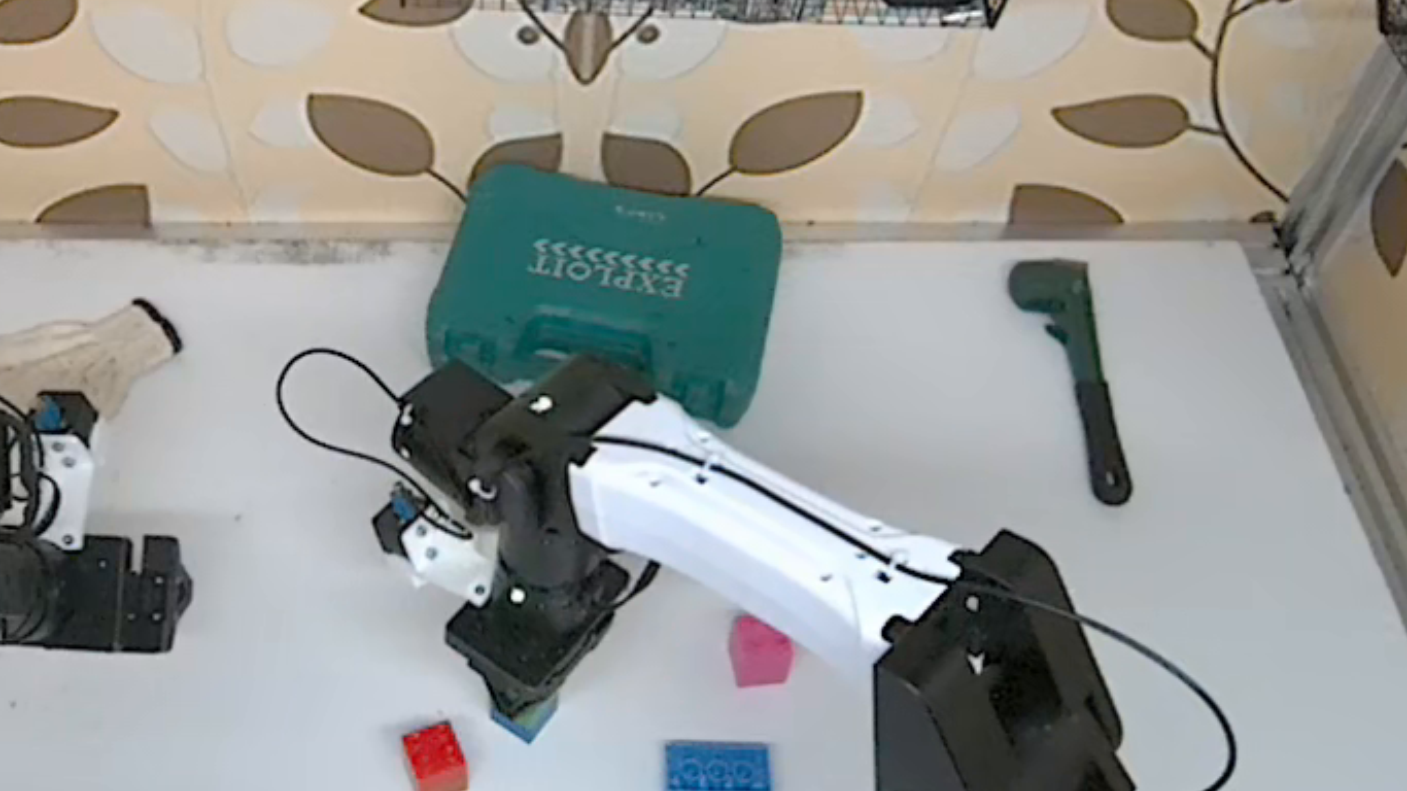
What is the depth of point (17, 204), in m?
1.261
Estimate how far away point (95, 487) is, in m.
0.877
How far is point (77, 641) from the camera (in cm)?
85.8
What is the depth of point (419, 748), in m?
0.912
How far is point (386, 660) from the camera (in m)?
0.911
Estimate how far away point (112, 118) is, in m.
1.188
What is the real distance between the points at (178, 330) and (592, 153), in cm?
35.4
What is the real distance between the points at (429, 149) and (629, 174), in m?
0.165
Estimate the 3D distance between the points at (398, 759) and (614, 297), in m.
0.384
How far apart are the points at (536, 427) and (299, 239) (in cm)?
54.9
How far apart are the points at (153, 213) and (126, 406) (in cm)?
20.7
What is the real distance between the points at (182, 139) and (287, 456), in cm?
40.6
